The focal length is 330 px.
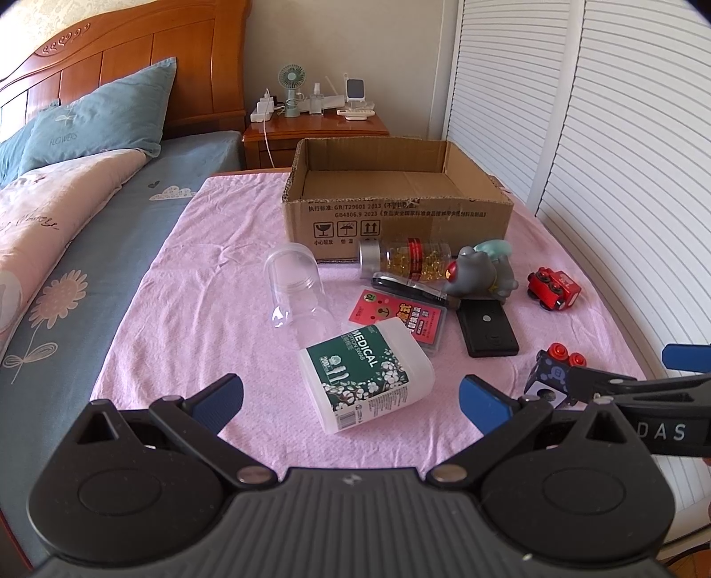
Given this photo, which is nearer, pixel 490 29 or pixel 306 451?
pixel 306 451

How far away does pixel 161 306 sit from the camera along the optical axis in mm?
309

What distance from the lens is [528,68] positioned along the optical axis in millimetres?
636

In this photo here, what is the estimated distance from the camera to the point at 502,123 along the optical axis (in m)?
0.85

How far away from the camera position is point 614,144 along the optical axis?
1.365 feet

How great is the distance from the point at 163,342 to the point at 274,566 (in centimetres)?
29.1

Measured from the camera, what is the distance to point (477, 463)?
6.1 centimetres

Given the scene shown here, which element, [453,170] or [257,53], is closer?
[453,170]

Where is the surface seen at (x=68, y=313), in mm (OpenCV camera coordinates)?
(-460, 25, 392)

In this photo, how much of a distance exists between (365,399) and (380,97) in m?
1.36

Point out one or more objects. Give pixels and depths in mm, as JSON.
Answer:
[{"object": "cardboard box", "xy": [396, 214], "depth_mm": 325}, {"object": "table", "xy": [187, 311], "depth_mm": 305}, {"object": "white cotton swab tub", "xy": [367, 378], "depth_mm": 212}]

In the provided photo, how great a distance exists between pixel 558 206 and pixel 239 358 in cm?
71.5

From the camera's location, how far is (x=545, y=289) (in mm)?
313

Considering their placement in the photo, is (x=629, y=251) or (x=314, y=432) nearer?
(x=314, y=432)

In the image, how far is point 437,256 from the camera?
31.6 cm

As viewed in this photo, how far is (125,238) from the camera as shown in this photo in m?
0.54

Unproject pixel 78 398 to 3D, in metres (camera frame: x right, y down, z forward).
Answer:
(-0.342, 0.125, 0.295)

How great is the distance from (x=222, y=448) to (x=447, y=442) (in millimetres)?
193
